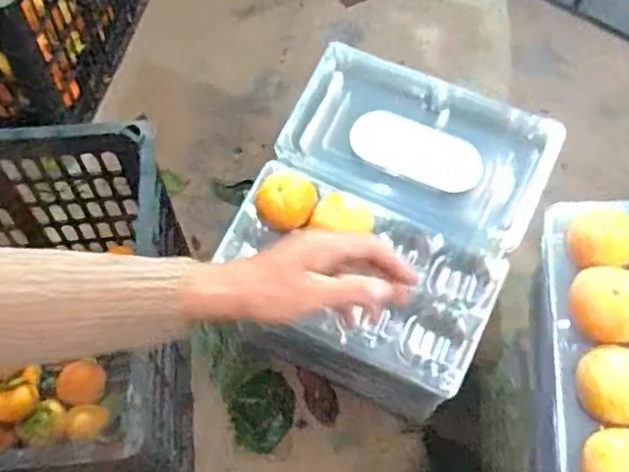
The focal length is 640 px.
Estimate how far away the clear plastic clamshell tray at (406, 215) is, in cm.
64.7
